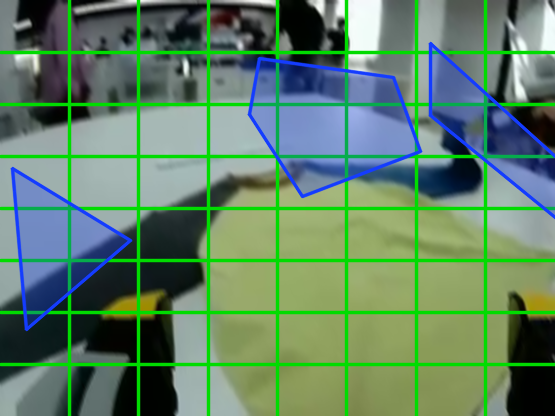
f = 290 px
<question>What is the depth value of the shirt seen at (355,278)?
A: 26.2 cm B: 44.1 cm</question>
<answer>A</answer>
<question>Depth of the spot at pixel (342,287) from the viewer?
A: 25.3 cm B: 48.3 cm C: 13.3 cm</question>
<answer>A</answer>
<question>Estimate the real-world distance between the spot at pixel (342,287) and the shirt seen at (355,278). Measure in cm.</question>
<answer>1.7 cm.</answer>
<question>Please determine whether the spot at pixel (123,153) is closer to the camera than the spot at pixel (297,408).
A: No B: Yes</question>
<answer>A</answer>
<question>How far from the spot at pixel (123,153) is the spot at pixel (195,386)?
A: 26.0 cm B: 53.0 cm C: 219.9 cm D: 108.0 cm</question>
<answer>B</answer>
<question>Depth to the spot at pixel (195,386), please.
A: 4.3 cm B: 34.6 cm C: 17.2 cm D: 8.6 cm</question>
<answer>C</answer>
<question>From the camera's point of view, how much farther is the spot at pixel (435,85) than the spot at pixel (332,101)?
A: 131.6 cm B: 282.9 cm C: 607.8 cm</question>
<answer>B</answer>
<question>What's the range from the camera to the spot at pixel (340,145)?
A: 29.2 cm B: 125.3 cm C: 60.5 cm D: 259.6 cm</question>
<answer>C</answer>
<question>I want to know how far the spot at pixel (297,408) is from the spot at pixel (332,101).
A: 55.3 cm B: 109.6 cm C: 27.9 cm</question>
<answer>B</answer>
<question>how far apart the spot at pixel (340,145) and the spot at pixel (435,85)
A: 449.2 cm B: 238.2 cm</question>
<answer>A</answer>
